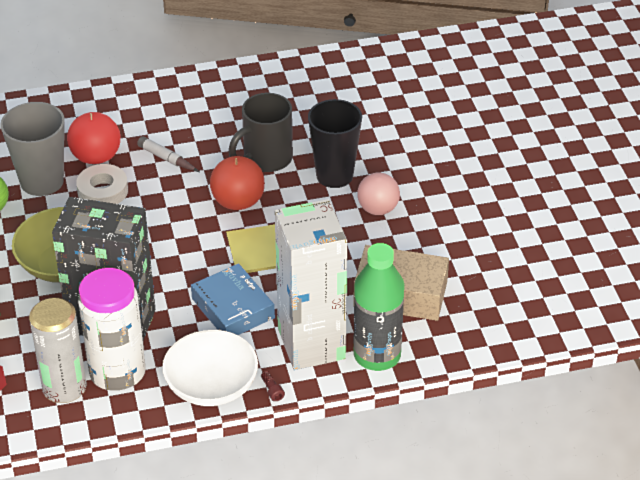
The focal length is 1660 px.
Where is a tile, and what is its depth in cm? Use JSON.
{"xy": [253, 248], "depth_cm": 217.0}
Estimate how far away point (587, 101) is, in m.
2.39
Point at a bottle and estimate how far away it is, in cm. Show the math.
Pixel: (378, 311)
Edges: (354, 307), (403, 307)
Span in pixels = 403 − 354 = 49 px
Real span ≈ 5.8 cm
Distance from the camera = focal length × real span / span in pixels = 1660 × 5.8 / 49 = 196.5 cm
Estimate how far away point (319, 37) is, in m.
3.79
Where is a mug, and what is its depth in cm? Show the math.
Pixel: (266, 131)
Edges: (261, 93), (261, 167)
Span in pixels = 167 − 93 = 74 px
Real span ≈ 10.1 cm
Distance from the camera = focal length × real span / span in pixels = 1660 × 10.1 / 74 = 226.6 cm
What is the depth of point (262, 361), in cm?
203.4
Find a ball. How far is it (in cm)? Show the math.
Pixel: (378, 193)
Edges: (357, 193), (399, 193)
Span in pixels = 399 − 357 = 42 px
Real span ≈ 5.5 cm
Distance from the camera = focal length × real span / span in pixels = 1660 × 5.5 / 42 = 217.4 cm
